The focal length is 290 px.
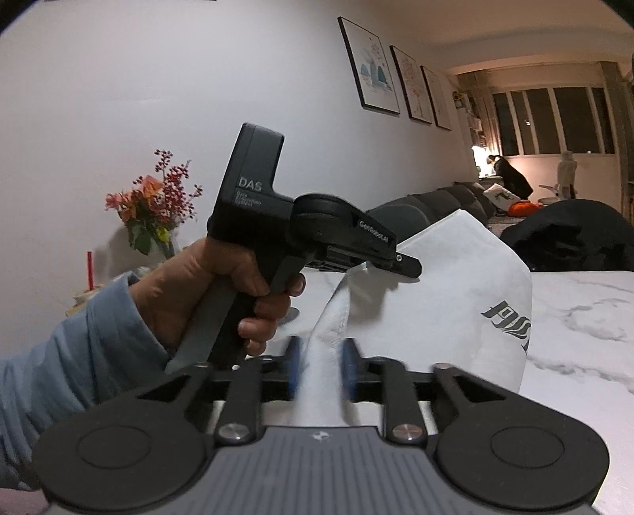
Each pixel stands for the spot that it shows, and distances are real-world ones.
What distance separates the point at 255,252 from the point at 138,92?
3.056ft

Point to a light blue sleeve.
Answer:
[63,357]

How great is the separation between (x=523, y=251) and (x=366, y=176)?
3.578ft

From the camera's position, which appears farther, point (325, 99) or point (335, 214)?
point (325, 99)

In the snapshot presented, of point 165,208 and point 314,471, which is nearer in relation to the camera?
point 314,471

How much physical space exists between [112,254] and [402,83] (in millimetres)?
2343

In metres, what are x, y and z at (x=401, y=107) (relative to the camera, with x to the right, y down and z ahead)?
(0.630, -1.283, 1.945)

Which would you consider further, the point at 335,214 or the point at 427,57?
the point at 427,57

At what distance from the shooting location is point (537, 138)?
344.7cm

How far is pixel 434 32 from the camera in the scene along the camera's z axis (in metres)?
2.40

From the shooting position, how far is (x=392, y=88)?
1.84 m

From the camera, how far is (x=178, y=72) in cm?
77.1

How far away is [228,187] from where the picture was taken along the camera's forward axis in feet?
0.55

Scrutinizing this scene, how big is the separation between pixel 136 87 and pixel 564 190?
4.29 metres

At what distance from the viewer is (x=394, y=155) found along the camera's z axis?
1842mm

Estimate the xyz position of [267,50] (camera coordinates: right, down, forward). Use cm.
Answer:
(-23.7, -101.5, 104.1)

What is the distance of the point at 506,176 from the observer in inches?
130.87

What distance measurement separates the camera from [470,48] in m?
2.56
